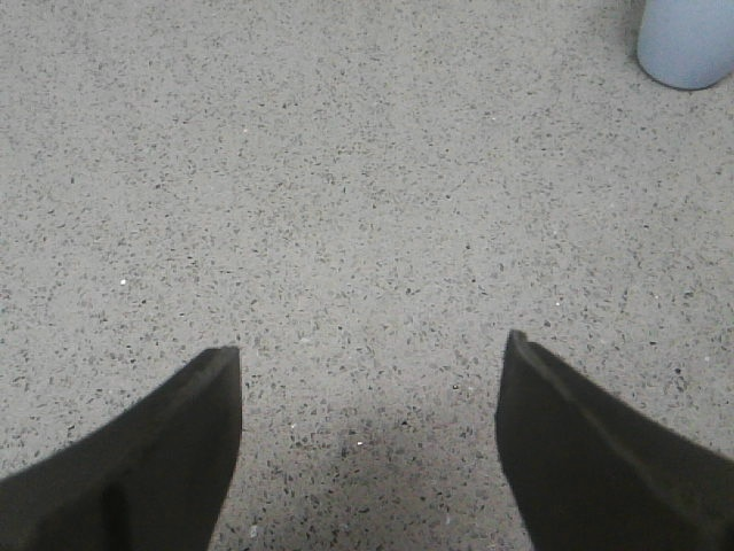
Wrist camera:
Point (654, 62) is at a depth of 34.1 cm.
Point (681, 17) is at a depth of 30.9 cm.
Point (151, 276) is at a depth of 28.8 cm.
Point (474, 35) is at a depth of 37.2 cm.
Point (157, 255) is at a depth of 29.3 cm.
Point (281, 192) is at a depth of 31.2 cm.
